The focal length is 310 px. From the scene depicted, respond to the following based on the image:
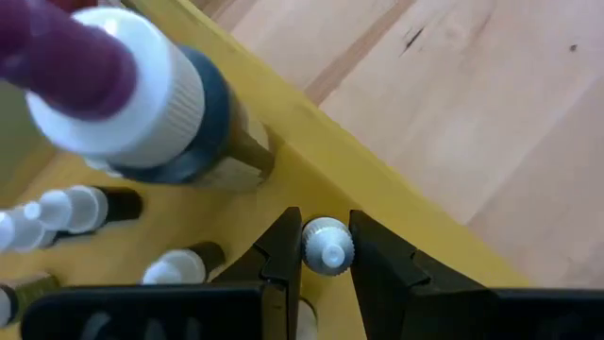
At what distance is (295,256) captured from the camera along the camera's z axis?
7.8 centimetres

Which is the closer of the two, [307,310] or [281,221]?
[281,221]

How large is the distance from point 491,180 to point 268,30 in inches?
5.03

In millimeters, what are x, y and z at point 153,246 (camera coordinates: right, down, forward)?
(-73, 36, 147)

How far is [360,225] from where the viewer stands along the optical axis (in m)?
0.094

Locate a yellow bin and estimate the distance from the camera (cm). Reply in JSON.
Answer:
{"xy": [311, 132], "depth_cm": 14.5}

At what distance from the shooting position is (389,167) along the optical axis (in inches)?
5.58

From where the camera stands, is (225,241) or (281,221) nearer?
(281,221)

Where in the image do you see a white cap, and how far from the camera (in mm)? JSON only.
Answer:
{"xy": [168, 102], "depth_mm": 53}

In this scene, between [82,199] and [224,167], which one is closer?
[224,167]

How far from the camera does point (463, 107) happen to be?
0.142 meters

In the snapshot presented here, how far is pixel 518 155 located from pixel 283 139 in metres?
0.108

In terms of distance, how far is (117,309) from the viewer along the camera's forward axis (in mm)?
35

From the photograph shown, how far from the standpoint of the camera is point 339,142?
0.144 metres

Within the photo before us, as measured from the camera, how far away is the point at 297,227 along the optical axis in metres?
0.089

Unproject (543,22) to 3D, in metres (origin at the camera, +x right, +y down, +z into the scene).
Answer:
(0.113, -0.071, 0.143)

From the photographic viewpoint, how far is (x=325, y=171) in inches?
5.66

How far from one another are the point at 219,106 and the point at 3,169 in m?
0.154
